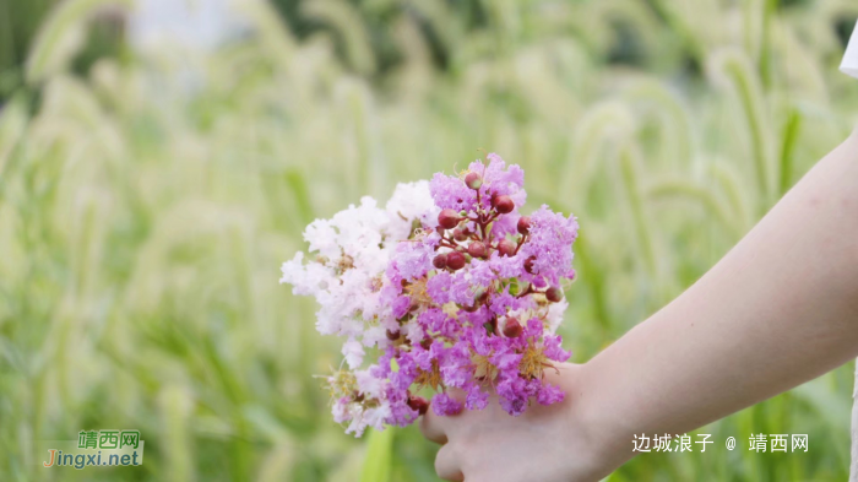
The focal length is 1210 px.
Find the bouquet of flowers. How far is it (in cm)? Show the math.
Position in the image: (440, 296)
Endpoints: (325, 379), (577, 227)
Size in pixels = sqrt((577 - 325)**2 + (379 - 227)**2) = 294 px
Actual size ~ 14.9 cm
Depth = focal length * actual size / size in pixels = 1210 * 14.9 / 294 = 61.3 cm
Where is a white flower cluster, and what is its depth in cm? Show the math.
Position in the image: (358, 264)
Endpoints: (324, 332), (397, 185)
Size in pixels = sqrt((397 - 324)**2 + (332 - 185)**2) = 164 px
Actual size ~ 8.5 cm
Depth = focal length * actual size / size in pixels = 1210 * 8.5 / 164 = 62.7 cm
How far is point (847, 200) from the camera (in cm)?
54.3
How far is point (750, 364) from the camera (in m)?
0.570
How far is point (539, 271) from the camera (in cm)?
59.8
